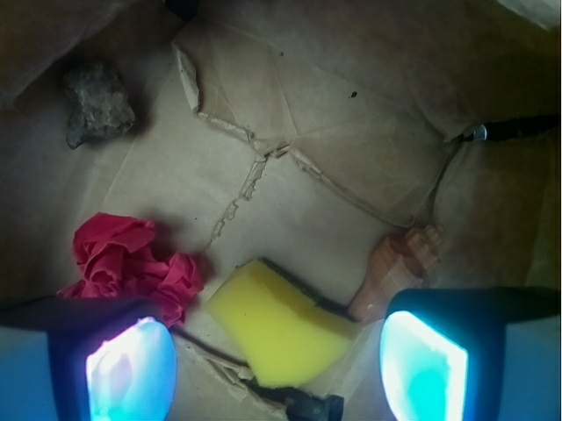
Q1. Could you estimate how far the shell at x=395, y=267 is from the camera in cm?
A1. around 12.9cm

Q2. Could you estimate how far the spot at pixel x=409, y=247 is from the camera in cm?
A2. around 13.3cm

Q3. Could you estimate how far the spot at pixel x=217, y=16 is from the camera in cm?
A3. around 14.2cm

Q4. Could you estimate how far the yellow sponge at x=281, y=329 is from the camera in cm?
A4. around 12.0cm

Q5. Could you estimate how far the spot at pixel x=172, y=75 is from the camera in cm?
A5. around 15.0cm

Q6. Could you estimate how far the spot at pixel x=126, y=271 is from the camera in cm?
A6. around 11.5cm

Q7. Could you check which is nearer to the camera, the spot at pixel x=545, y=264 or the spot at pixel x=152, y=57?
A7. the spot at pixel x=545, y=264

